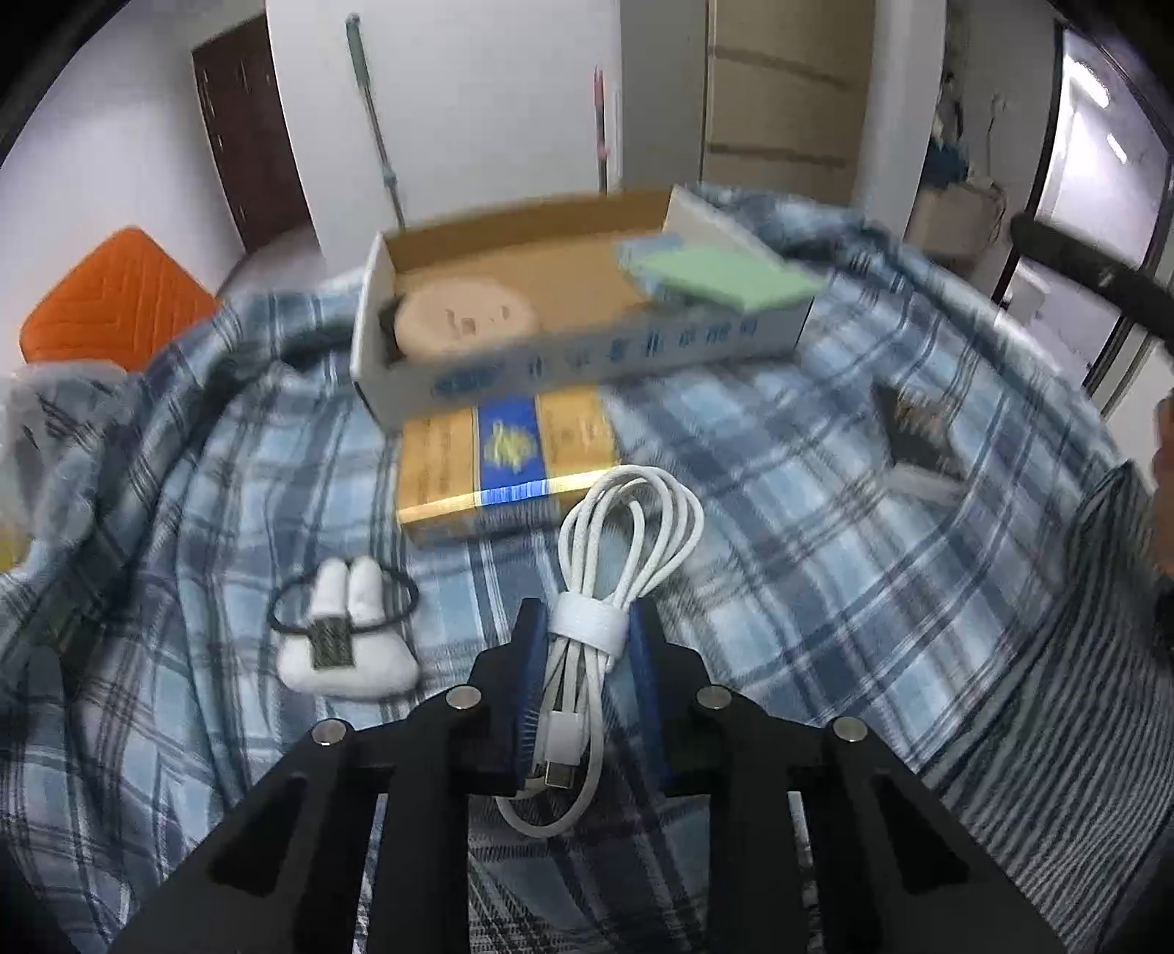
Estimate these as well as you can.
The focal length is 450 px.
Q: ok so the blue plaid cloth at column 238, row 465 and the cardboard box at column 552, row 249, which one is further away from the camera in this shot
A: The cardboard box
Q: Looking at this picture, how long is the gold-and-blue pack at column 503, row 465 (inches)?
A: 3.3 in
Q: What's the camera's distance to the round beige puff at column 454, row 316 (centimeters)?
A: 22.2 cm
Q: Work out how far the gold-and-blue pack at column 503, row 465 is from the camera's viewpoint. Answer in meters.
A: 0.165 m
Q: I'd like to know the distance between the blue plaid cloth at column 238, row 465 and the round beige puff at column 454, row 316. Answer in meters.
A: 0.145 m
